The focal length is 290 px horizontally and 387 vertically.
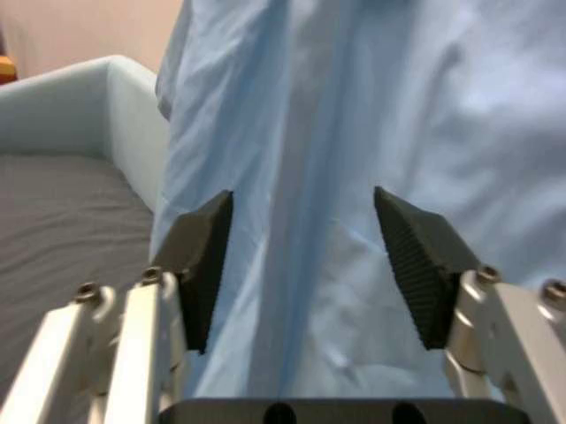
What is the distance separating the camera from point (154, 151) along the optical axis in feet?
3.971

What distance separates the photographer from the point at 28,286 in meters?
0.769

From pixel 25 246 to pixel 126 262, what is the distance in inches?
11.57

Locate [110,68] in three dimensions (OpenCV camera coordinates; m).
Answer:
(-0.823, -0.530, 1.380)

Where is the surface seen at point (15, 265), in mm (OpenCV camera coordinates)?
(-753, 111, 808)

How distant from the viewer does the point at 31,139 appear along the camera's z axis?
1269 mm

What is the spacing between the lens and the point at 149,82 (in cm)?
119.7

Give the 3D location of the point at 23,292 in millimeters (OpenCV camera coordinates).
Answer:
(-682, 159, 755)

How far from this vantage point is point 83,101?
1.369m

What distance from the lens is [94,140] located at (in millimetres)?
1437

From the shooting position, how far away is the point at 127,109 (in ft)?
4.301

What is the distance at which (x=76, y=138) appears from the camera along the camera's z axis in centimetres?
138.5

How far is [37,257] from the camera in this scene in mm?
843
